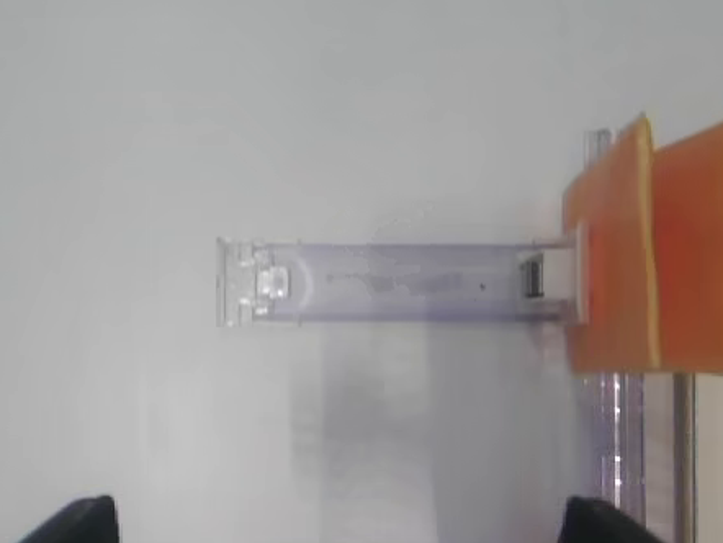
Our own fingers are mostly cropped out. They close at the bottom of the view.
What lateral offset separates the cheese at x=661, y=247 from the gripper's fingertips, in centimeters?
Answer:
11.8 centimeters right
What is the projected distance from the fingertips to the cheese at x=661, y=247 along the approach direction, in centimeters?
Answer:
17.7 centimeters
